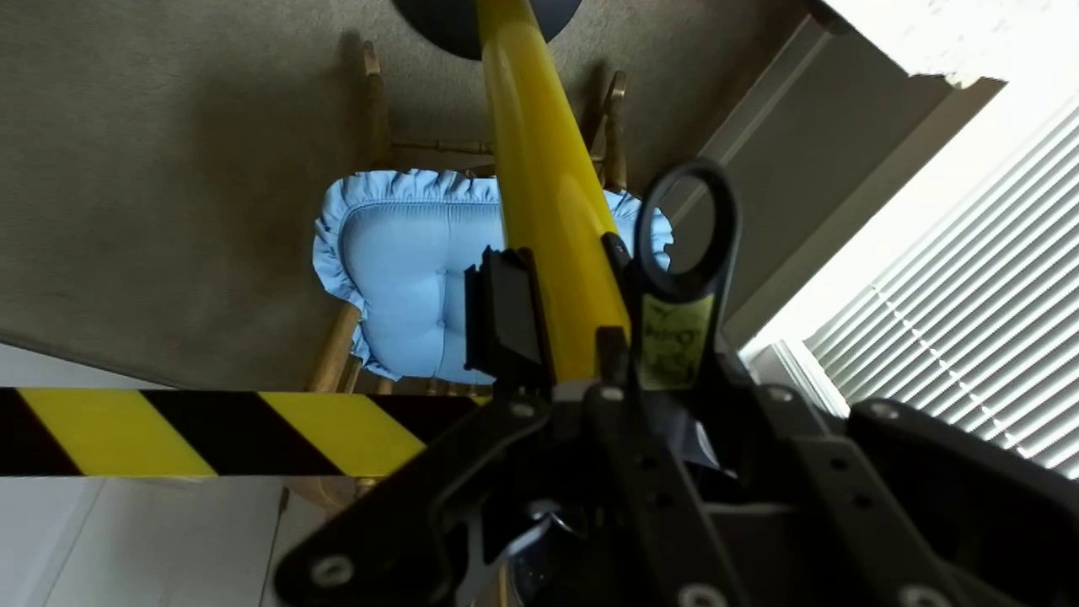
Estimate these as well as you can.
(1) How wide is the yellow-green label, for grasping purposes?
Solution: 1.5 centimeters
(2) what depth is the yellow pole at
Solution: 30.2 centimeters
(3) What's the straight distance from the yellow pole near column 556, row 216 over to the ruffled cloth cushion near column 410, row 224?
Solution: 54.8 centimeters
